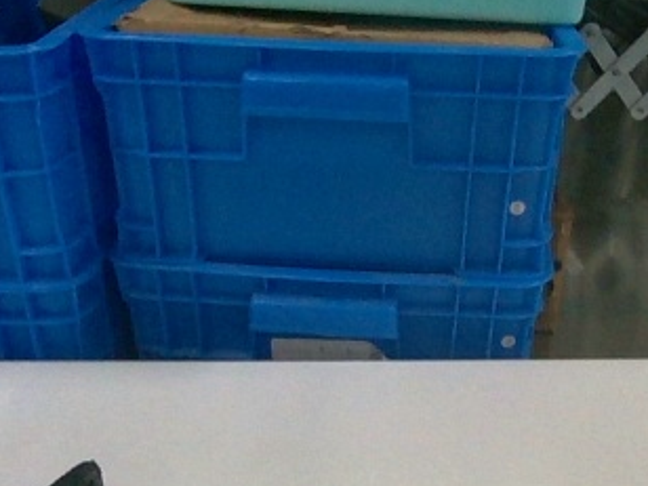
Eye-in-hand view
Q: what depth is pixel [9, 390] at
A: Approximately 55.1 centimeters.
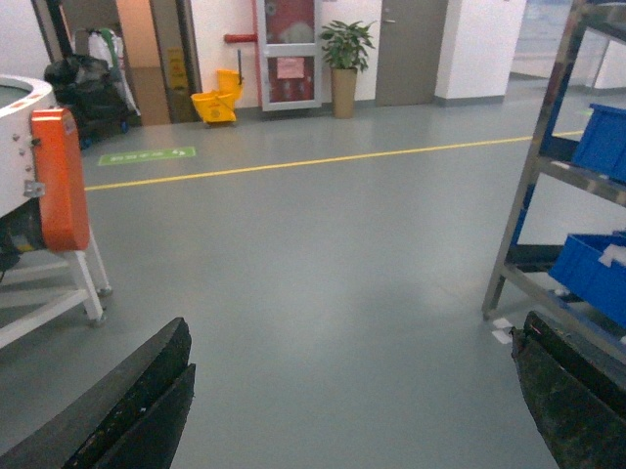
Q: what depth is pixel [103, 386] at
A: Approximately 7.4 centimeters.
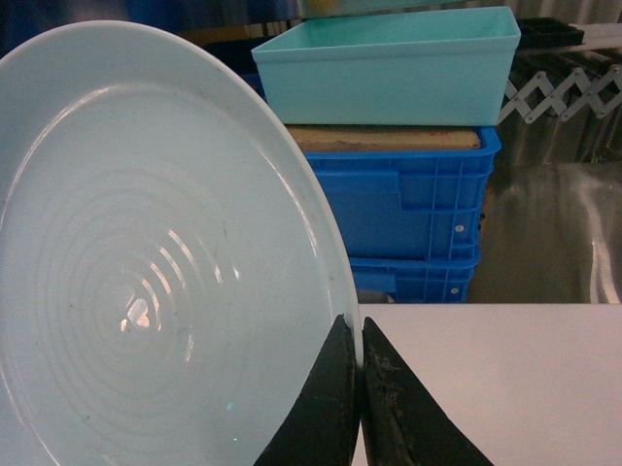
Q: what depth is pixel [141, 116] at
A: Approximately 12.4 centimeters.
